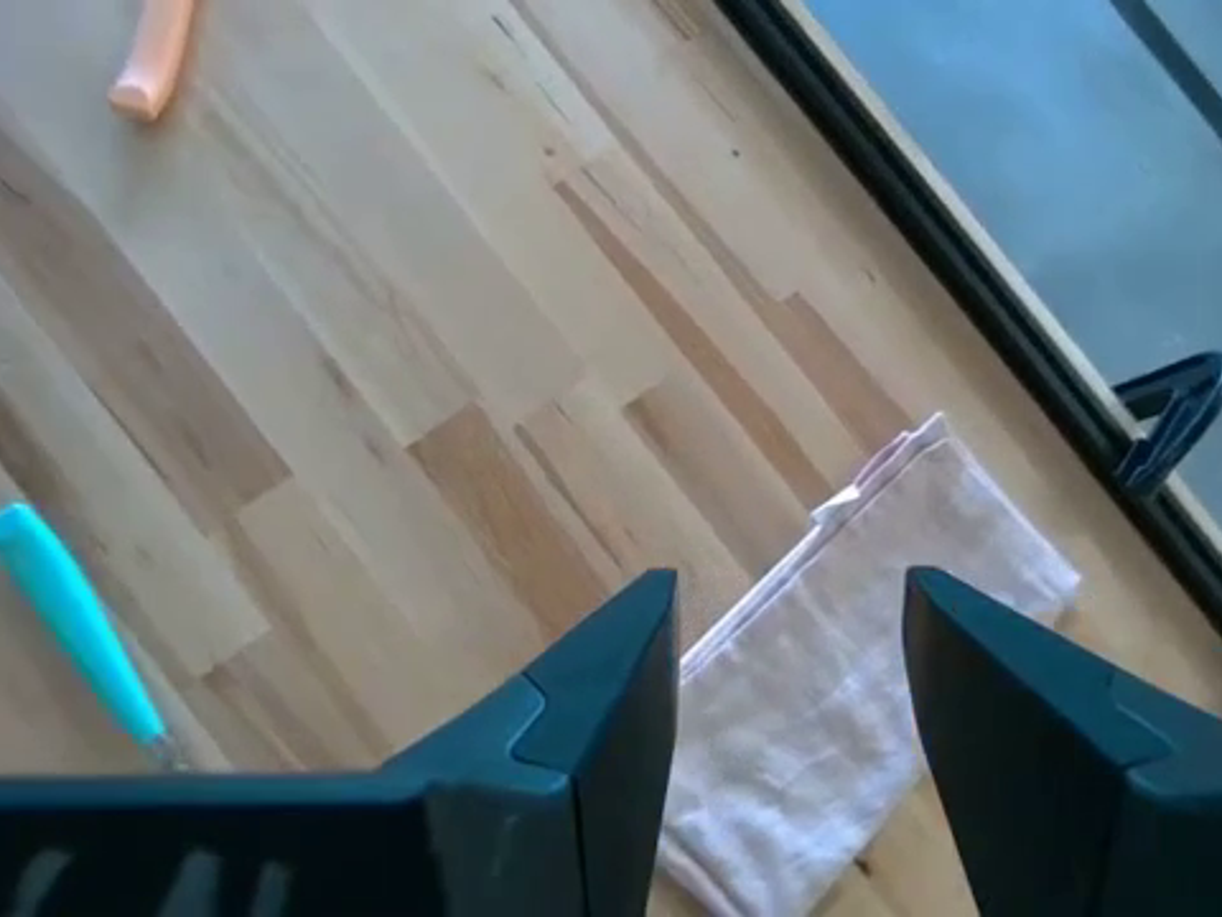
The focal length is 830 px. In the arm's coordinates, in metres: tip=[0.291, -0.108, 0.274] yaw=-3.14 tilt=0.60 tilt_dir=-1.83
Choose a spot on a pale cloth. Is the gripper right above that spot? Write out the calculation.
Pale cloth: pixel (795, 752)
Spot straight below the gripper: (641, 632)
Gap right in the picture ~ 0.073 m
Gap up in the picture ~ -0.055 m
Picture right, in the arm's axes = (cos(yaw), sin(yaw)) = (cos(-3.14), sin(-3.14)) = (-1.000, -0.002)
Picture up, in the arm's axes = (-sin(yaw), cos(yaw)) = (0.002, -1.000)
Move = gap right * picture right + gap up * picture up = 0.073 * (-1.000, -0.002) + (-0.055) * (0.002, -1.000) = (-0.073, 0.055) m
New position = tip + move = (0.291, -0.108) + (-0.073, 0.055) = (0.218, -0.053) m
Distance to move = sqrt((-0.073)**2 + 0.055**2) = 0.091 m
Lined up (within 0.02 m)? 0.091 >= 0.02, so no
